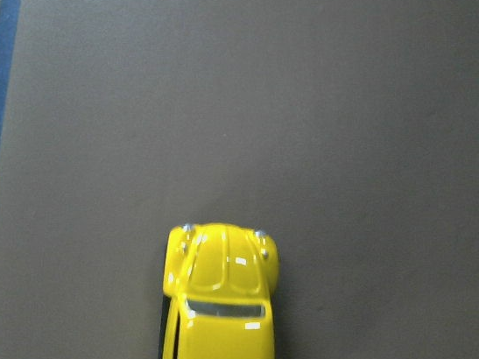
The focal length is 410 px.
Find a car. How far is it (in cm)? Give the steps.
Pixel: (221, 268)
Edges: (166, 310), (272, 315)
Span in pixels = √((272 − 166)² + (315 − 310)²) = 106 px
Actual span ≈ 4.0 cm
Distance from the camera = focal length × actual span / span in pixels = 410 × 4.0 / 106 = 15.5 cm
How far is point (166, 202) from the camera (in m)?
0.194
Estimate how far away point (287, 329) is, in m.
0.184
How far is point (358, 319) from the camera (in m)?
0.188
